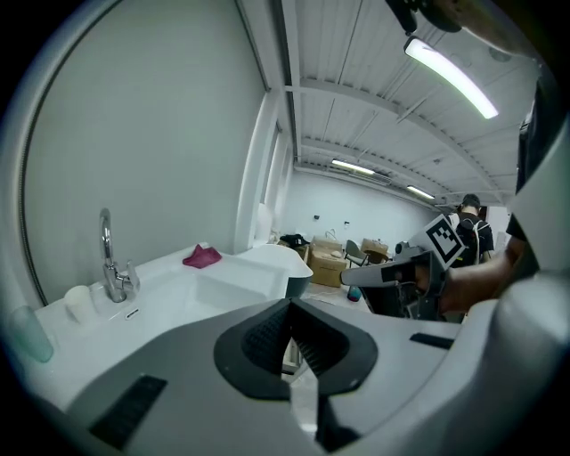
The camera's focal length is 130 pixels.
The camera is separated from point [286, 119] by 78.0 in.
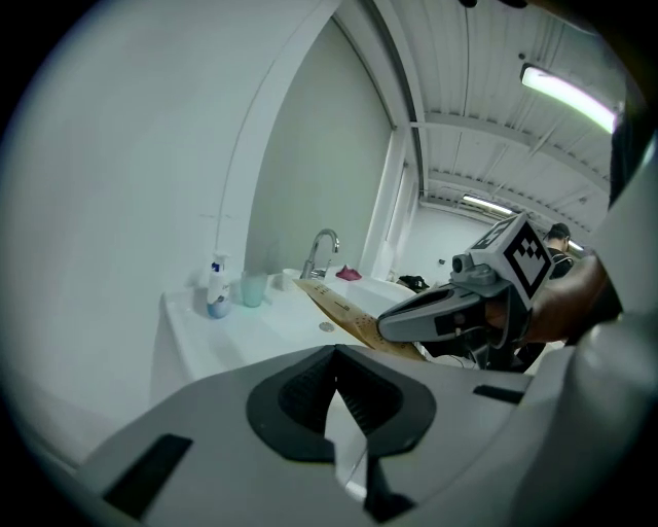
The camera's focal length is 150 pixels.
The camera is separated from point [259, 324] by 14.9 in.
